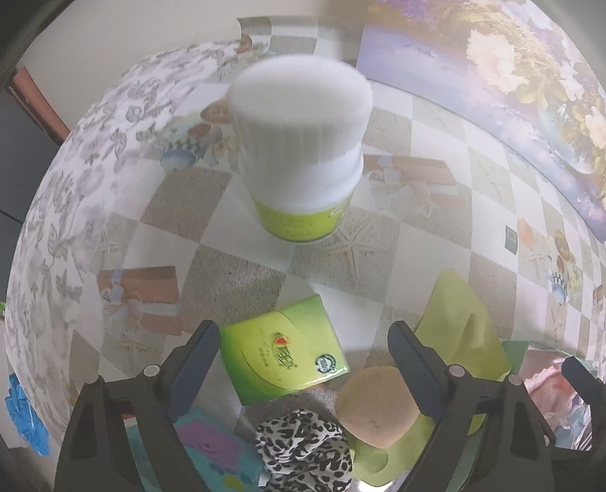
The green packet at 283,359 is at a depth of 11.2 centimeters.
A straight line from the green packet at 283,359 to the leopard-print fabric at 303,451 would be 5.9 centimeters long.
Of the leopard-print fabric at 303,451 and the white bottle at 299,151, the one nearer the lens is the white bottle.
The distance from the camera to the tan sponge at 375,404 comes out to 10.4 centimeters.
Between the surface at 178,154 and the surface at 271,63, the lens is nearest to the surface at 271,63.
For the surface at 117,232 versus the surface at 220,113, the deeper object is the surface at 220,113.
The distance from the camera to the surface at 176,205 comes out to 16.3 centimeters.
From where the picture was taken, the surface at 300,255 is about 15.2 centimeters away.
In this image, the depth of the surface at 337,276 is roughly 14.8 centimeters.
